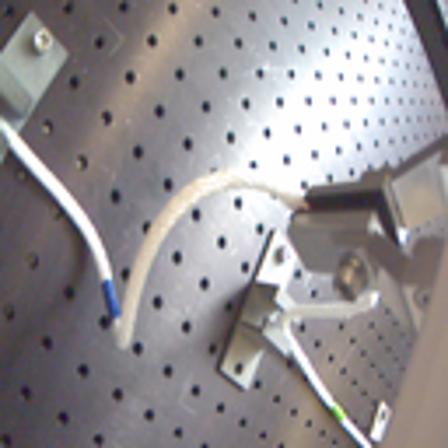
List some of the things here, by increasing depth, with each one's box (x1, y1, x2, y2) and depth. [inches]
white cable: [0, 119, 119, 318], 6.6 in
metal bracket: [0, 14, 66, 130], 6.9 in
metal bracket: [220, 231, 298, 388], 10.3 in
white cable: [284, 318, 371, 448], 13.1 in

